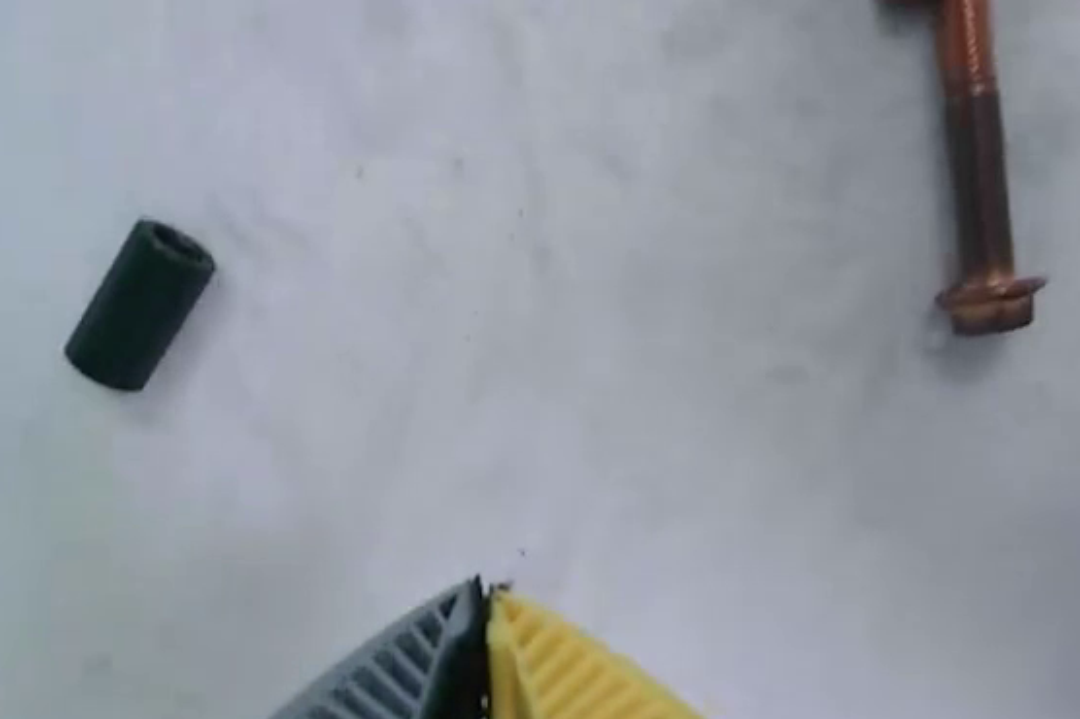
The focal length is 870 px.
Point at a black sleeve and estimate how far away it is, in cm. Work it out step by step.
Pixel: (136, 306)
Opposite edges: (96, 382), (183, 233)
Span in pixels = sqrt((183 - 96)^2 + (382 - 233)^2) = 173 px
True span: about 4.2 cm
Depth = focal length * true span / span in pixels = 870 * 4.2 / 173 = 21.1 cm
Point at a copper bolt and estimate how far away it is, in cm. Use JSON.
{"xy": [974, 166], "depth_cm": 18.2}
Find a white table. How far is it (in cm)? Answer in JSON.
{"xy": [568, 387], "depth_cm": 21.3}
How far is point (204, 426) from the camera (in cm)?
22.9
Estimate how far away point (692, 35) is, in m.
0.194
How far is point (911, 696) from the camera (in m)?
0.214
